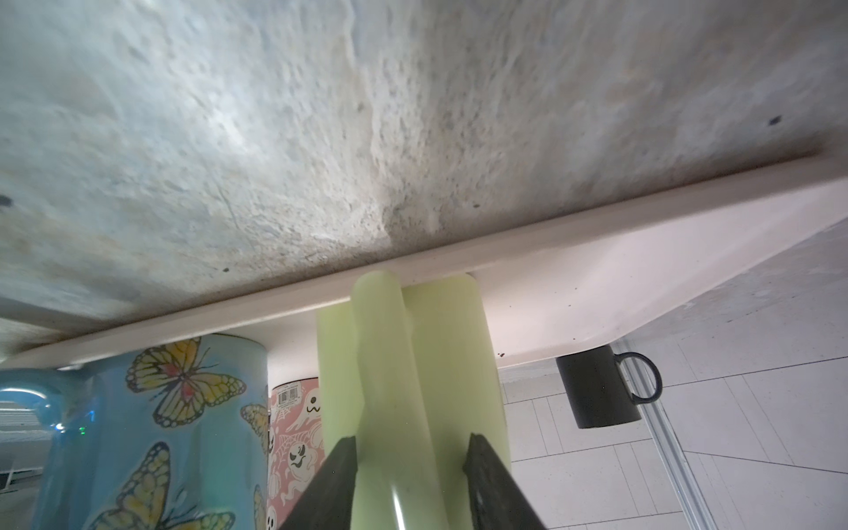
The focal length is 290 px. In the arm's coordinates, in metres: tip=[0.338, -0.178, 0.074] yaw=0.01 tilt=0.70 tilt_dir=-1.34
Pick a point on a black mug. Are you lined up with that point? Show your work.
Black mug: at (602, 400)
Where the gripper would land if lowered vertically: (376, 261)
Error right in the image ≈ 0.274 m
Error up in the image ≈ -0.328 m
Image right, in the arm's axes = (cos(yaw), sin(yaw)) = (cos(0.01), sin(0.01)) = (1.000, 0.010)
Image up, in the arm's axes = (-sin(yaw), cos(yaw)) = (-0.010, 1.000)
Move = error right × image right + error up × image up = 0.274 × (1.000, 0.010) + (-0.328) × (-0.010, 1.000) = (0.277, -0.325) m
Target = tip + move = (0.338, -0.178) + (0.277, -0.325) = (0.615, -0.503) m
Distance to move = √(0.277² + (-0.325)²) = 0.427 m
Lined up (within 0.02 m)? 0.427 ≥ 0.02, so no
